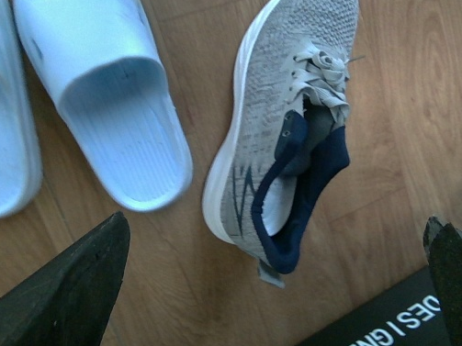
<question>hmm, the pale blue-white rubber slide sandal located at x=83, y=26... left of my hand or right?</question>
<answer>left</answer>
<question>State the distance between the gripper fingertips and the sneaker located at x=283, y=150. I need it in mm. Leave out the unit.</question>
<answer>162</answer>
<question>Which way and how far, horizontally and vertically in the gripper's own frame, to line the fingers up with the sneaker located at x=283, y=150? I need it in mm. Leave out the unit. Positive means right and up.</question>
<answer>21, -63</answer>
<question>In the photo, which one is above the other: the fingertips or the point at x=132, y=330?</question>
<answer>the fingertips</answer>
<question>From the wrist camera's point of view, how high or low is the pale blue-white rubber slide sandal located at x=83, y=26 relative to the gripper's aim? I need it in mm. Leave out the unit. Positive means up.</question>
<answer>14</answer>
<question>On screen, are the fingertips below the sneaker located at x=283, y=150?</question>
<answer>yes</answer>
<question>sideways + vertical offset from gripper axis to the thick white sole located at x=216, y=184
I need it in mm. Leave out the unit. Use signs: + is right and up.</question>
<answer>-31, -122</answer>
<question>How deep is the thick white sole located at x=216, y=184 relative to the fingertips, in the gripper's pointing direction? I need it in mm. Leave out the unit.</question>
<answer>190</answer>
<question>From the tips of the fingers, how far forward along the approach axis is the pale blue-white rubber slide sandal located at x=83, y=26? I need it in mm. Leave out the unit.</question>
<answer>194</answer>
